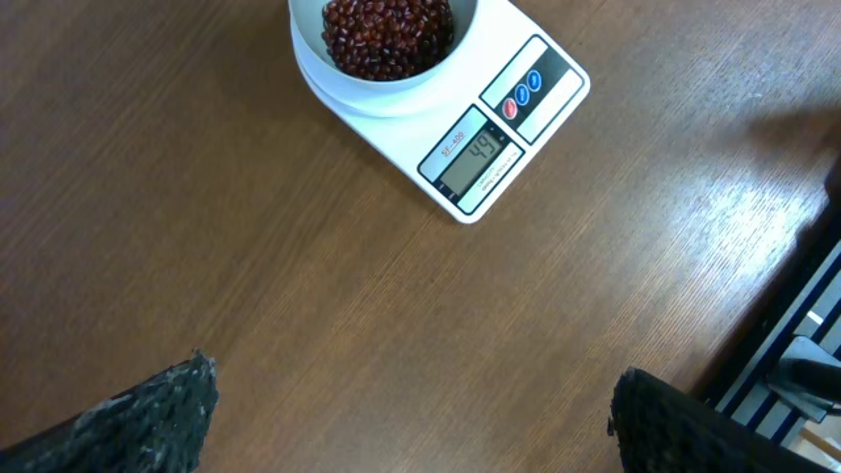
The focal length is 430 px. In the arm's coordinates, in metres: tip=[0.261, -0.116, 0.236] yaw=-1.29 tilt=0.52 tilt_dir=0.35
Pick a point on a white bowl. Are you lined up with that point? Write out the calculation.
White bowl: pixel (310, 32)
Spot straight below the gripper: (430, 298)
Offset right in the picture ≈ -0.082 m
Offset up in the picture ≈ 0.183 m
Picture right, in the arm's axes = (cos(yaw), sin(yaw)) = (cos(-1.29), sin(-1.29)) = (0.277, -0.961)
Picture up, in the arm's axes = (-sin(yaw), cos(yaw)) = (0.961, 0.277)
Move = offset right × picture right + offset up × picture up = -0.082 × (0.277, -0.961) + 0.183 × (0.961, 0.277) = (0.153, 0.129) m
New position = tip + move = (0.261, -0.116) + (0.153, 0.129) = (0.414, 0.013) m
Distance to move = √(0.153² + 0.129²) = 0.200 m
Lined up (within 0.02 m)? 0.200 ≥ 0.02, so no
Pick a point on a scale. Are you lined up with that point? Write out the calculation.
Scale: pixel (460, 129)
Spot straight below the gripper: (430, 298)
Offset right in the picture ≈ 0.021 m
Offset up in the picture ≈ 0.131 m
Picture right, in the arm's axes = (cos(yaw), sin(yaw)) = (cos(-1.29), sin(-1.29)) = (0.277, -0.961)
Picture up, in the arm's axes = (-sin(yaw), cos(yaw)) = (0.961, 0.277)
Move = offset right × picture right + offset up × picture up = 0.021 × (0.277, -0.961) + 0.131 × (0.961, 0.277) = (0.132, 0.016) m
New position = tip + move = (0.261, -0.116) + (0.132, 0.016) = (0.393, -0.100) m
Distance to move = √(0.132² + 0.016²) = 0.133 m
Lined up (within 0.02 m)? 0.133 ≥ 0.02, so no
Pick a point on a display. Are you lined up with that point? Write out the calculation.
Display: pixel (482, 149)
Spot straight below the gripper: (430, 298)
Offset right in the picture ≈ 0.039 m
Offset up in the picture ≈ 0.117 m
Picture right, in the arm's axes = (cos(yaw), sin(yaw)) = (cos(-1.29), sin(-1.29)) = (0.277, -0.961)
Picture up, in the arm's axes = (-sin(yaw), cos(yaw)) = (0.961, 0.277)
Move = offset right × picture right + offset up × picture up = 0.039 × (0.277, -0.961) + 0.117 × (0.961, 0.277) = (0.123, -0.005) m
New position = tip + move = (0.261, -0.116) + (0.123, -0.005) = (0.384, -0.121) m
Distance to move = √(0.123² + (-0.005)²) = 0.123 m
Lined up (within 0.02 m)? 0.123 ≥ 0.02, so no
